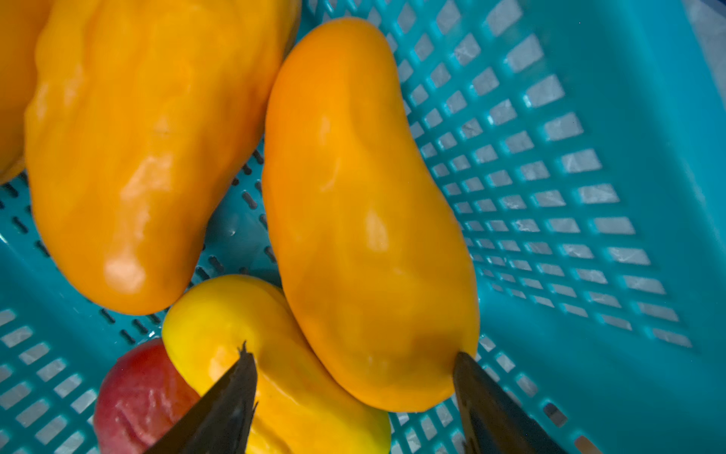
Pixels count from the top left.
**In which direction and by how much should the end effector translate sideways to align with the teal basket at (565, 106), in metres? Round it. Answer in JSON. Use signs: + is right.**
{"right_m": 0.05}

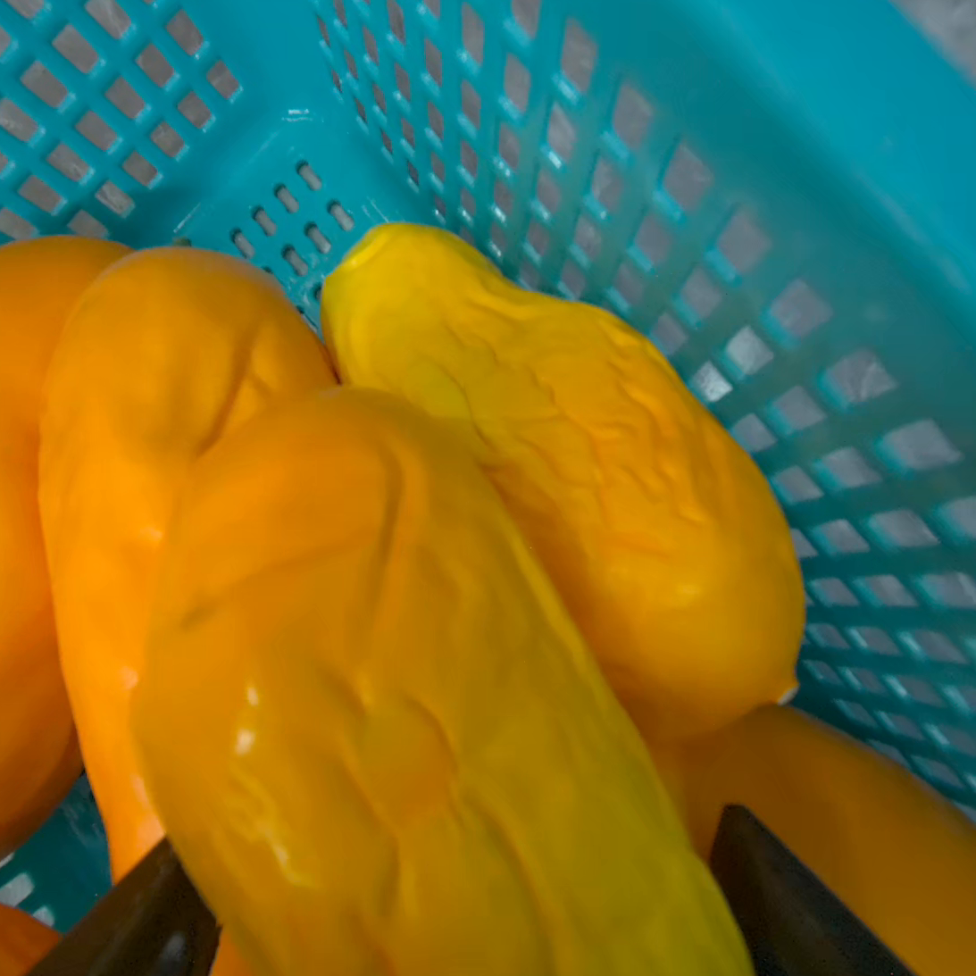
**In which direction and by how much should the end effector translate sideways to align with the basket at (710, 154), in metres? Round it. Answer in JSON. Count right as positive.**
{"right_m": 0.03}

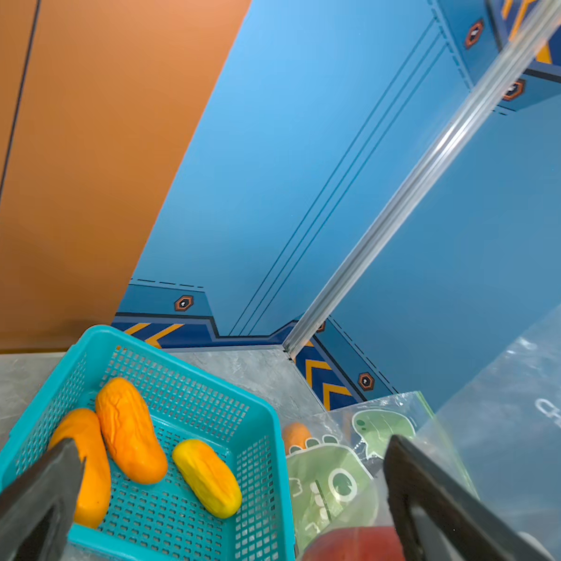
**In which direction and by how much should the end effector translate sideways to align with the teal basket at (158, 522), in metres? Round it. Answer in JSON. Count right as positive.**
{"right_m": -0.10}

